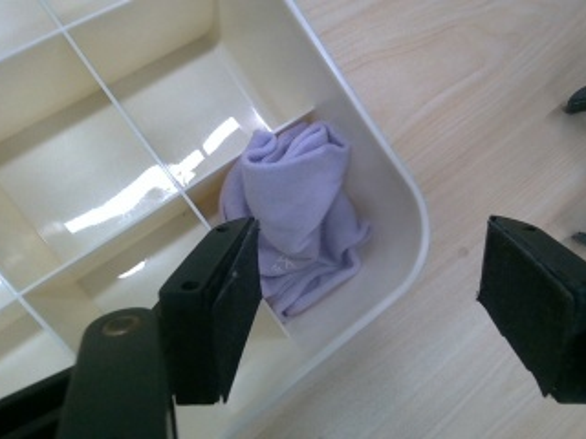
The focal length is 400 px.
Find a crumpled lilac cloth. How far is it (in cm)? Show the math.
Pixel: (299, 214)
Edge pixels: (257, 130), (339, 284)
Apparent span = √((339 − 257)² + (284 − 130)²) = 174 px
True span ≈ 6.6 cm
Distance from the camera = focal length × true span / apparent span = 400 × 6.6 / 174 = 15.2 cm
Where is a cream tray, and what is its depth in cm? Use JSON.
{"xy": [403, 196], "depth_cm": 13.1}
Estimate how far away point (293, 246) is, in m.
0.147
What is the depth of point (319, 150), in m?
0.138
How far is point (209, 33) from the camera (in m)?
0.183
